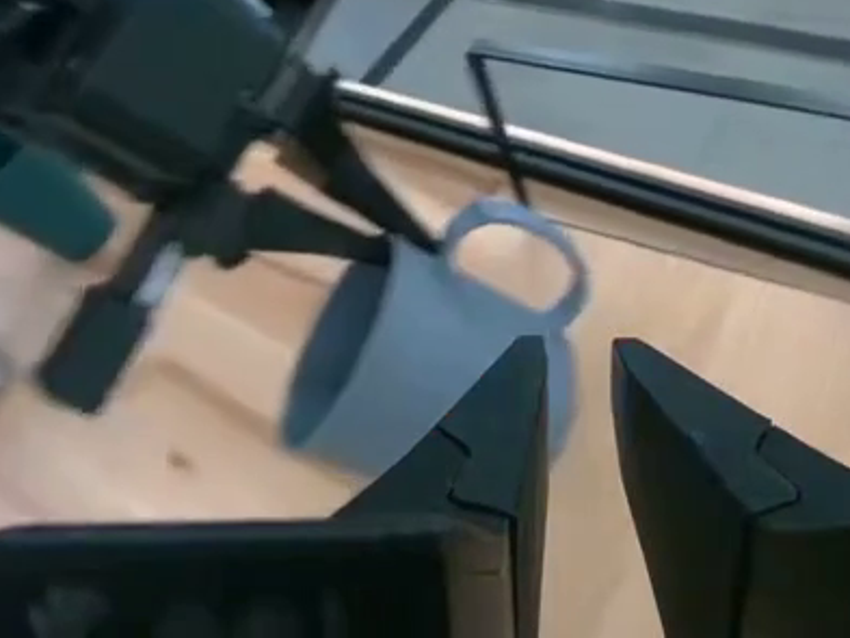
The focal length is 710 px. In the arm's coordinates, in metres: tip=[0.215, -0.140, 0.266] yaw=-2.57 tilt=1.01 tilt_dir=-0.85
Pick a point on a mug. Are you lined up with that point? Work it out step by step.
Mug: at (418, 325)
Spot straight below the gripper: (688, 632)
Error right in the picture ≈ -0.069 m
Error up in the picture ≈ 0.066 m
Picture right, in the arm's axes = (cos(yaw), sin(yaw)) = (cos(-2.57), sin(-2.57)) = (-0.841, -0.541)
Picture up, in the arm's axes = (-sin(yaw), cos(yaw)) = (0.541, -0.841)
Move = error right × picture right + error up × picture up = -0.069 × (-0.841, -0.541) + 0.066 × (0.541, -0.841) = (0.094, -0.018) m
Target = tip + move = (0.215, -0.140) + (0.094, -0.018) = (0.309, -0.158) m
Distance to move = √(0.094² + (-0.018)²) = 0.096 m
Lined up (within 0.02 m)? 0.096 ≥ 0.02, so no
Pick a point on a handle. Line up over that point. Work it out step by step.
Handle: at (485, 213)
Spot straight below the gripper: (688, 632)
Error right in the picture ≈ -0.044 m
Error up in the picture ≈ 0.100 m
Picture right, in the arm's axes = (cos(yaw), sin(yaw)) = (cos(-2.57), sin(-2.57)) = (-0.841, -0.541)
Picture up, in the arm's axes = (-sin(yaw), cos(yaw)) = (0.541, -0.841)
Move = error right × picture right + error up × picture up = -0.044 × (-0.841, -0.541) + 0.100 × (0.541, -0.841) = (0.091, -0.060) m
Target = tip + move = (0.215, -0.140) + (0.091, -0.060) = (0.306, -0.200) m
Distance to move = √(0.091² + (-0.060)²) = 0.109 m
Lined up already (within 0.02 m)? 0.109 ≥ 0.02, so no
